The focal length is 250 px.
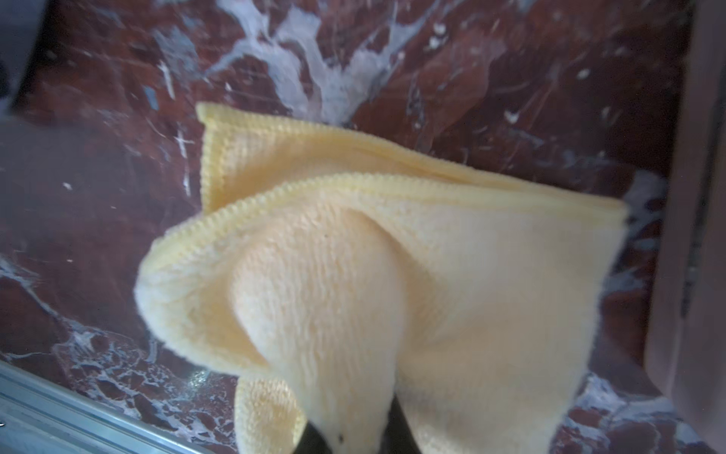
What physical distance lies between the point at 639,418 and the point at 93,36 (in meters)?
0.282

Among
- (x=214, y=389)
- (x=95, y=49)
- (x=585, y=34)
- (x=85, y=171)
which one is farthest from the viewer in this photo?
(x=214, y=389)

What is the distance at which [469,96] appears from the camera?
8.6 cm

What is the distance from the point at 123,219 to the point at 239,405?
0.356ft

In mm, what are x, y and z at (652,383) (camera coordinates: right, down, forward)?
(126, 62, 108)

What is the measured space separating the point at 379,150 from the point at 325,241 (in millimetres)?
43

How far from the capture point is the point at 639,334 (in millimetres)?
102

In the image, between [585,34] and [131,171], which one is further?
[131,171]

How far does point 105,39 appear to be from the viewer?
10.4 cm

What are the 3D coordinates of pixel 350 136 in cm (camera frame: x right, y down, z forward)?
(-0.2, -3.0, 9.1)

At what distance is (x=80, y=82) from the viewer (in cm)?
11.3

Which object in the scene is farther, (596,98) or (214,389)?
(214,389)

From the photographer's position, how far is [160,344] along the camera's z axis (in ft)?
0.542

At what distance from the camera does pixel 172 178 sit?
120 millimetres

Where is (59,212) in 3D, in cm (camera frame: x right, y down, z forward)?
(-16.7, -0.8, 14.3)

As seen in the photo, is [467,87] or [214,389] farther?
[214,389]

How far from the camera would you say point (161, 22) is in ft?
0.320

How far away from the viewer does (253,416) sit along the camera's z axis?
10.8 centimetres

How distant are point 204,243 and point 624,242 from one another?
0.450 ft

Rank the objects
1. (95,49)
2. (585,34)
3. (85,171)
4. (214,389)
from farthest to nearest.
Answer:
(214,389) → (85,171) → (95,49) → (585,34)

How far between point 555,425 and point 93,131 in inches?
9.50

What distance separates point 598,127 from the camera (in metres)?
0.082

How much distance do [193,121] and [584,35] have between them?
0.463 feet
